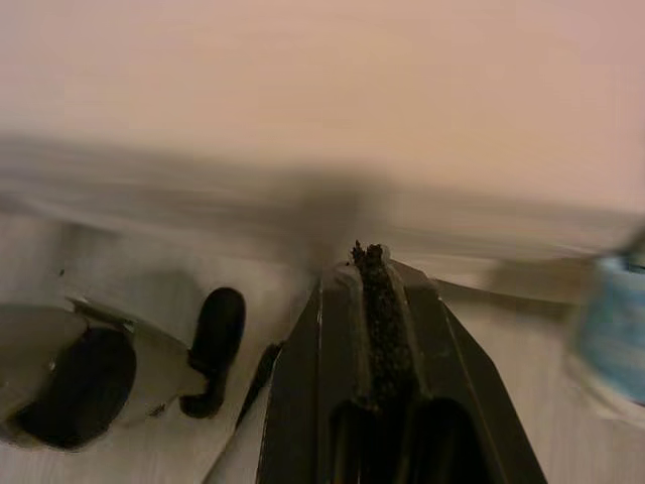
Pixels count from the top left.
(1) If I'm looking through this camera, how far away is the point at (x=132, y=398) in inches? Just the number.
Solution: 13.9
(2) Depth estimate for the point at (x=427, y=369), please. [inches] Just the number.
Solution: 2.5
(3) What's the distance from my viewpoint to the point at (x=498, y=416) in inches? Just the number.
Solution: 2.4
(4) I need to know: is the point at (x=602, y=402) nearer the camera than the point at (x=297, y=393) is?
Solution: nope
